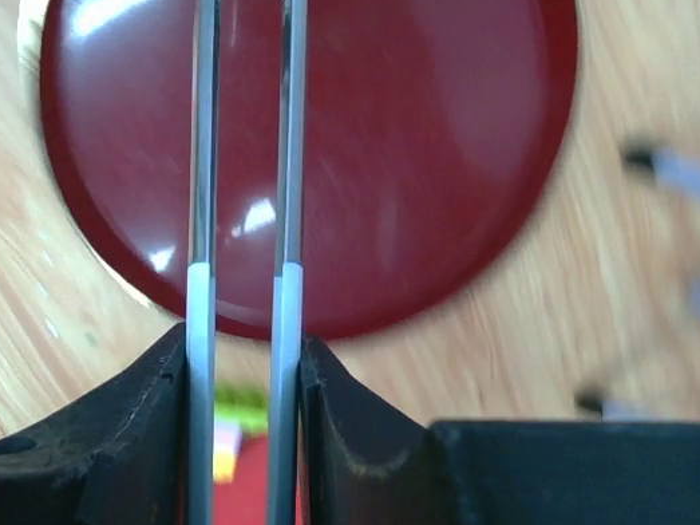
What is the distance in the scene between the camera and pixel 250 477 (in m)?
0.384

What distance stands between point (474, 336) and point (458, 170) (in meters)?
0.114

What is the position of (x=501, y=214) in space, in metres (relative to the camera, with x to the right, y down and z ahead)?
(0.092, -0.029, 0.375)

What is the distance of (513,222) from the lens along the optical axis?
37.0 centimetres

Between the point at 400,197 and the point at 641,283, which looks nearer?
the point at 400,197

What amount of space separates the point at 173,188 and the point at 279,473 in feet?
0.814

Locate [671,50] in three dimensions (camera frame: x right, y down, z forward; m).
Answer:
(0.189, -0.127, 0.372)

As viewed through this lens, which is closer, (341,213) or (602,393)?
(341,213)

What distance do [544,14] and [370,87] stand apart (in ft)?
0.347

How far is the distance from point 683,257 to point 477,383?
0.159 meters

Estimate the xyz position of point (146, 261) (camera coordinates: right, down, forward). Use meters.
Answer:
(-0.124, 0.000, 0.337)

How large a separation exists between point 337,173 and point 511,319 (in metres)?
0.157

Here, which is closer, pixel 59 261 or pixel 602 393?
pixel 59 261

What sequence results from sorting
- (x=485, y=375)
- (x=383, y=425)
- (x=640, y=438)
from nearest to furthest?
(x=640, y=438) < (x=383, y=425) < (x=485, y=375)

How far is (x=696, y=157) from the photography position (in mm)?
395

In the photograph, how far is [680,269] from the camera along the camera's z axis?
0.417 meters

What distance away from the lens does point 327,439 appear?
7.9 centimetres

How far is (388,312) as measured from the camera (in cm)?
37.5

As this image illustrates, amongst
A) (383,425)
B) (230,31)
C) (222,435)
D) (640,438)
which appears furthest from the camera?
(222,435)

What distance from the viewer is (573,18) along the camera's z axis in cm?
33.4

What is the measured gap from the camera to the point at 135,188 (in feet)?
1.069

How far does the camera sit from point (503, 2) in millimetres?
342

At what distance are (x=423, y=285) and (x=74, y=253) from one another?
0.221 m
